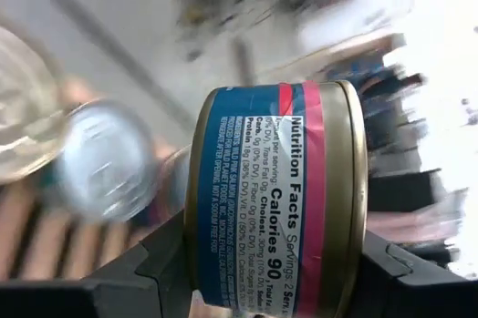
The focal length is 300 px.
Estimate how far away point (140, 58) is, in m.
1.80
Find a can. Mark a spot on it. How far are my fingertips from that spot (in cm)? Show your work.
Where the fingertips would meet: pixel (255, 218), depth ≈ 11.0 cm
Can: pixel (276, 192), depth ≈ 7.5 cm
Forward = object depth - fingertip depth = 7.5 - 11.0 = -3.5 cm
Right of the fingertips ≈ 0.2 cm
Down from the fingertips ≈ -1.2 cm
Total distance = sqrt(forward^2 + right^2 + down^2) = sqrt((-3.5)^2 + 0.2^2 + (-1.2)^2) = 3.7 cm
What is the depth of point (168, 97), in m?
1.97
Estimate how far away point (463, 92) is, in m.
3.27
